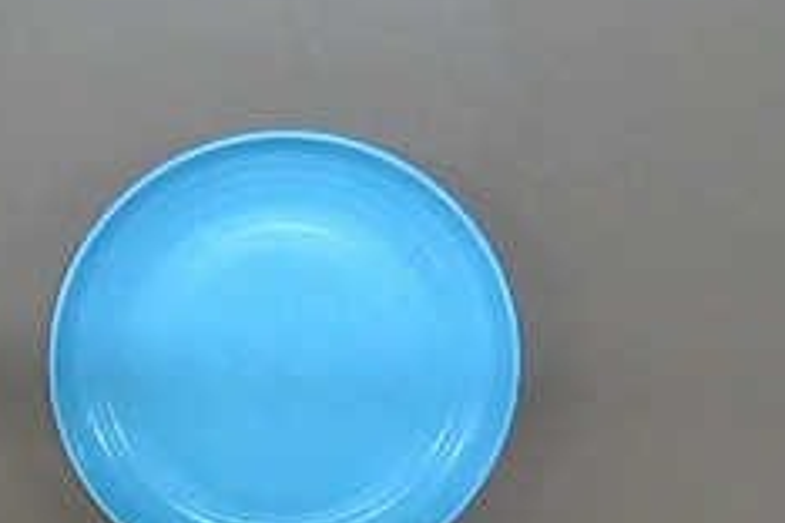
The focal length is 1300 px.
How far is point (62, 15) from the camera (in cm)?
53.3
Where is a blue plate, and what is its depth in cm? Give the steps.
Location: (283, 336)
Opposite edges: (51, 360), (518, 360)
Size in the image = 518 - 51 = 467 px
True size ~ 19.6 cm
Distance from the camera = focal length * true size / size in the image = 1300 * 19.6 / 467 = 54.6 cm
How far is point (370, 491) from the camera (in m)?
0.576
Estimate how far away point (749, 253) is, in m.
0.560
